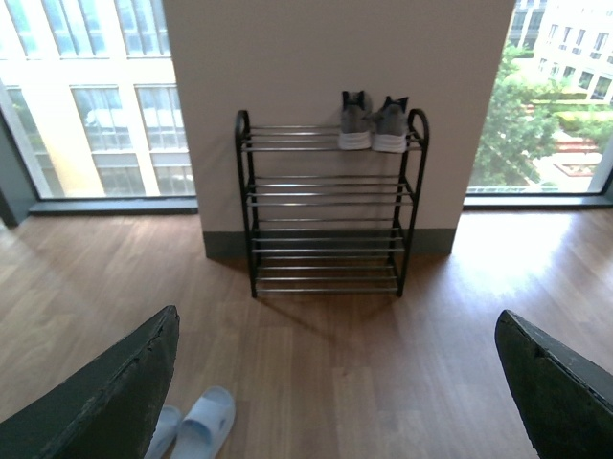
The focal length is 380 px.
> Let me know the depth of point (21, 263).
about 1.37 meters
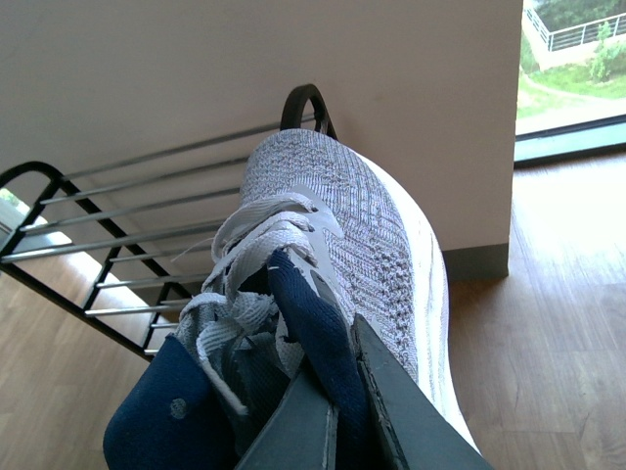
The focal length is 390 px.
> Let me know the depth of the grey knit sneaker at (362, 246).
about 0.13 meters
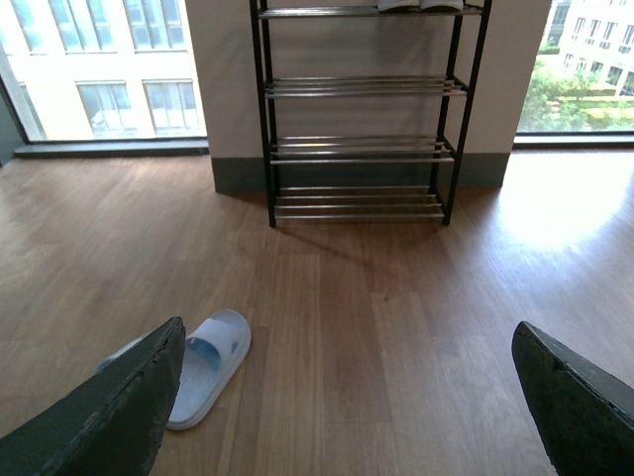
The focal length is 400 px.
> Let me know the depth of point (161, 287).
about 0.88 meters
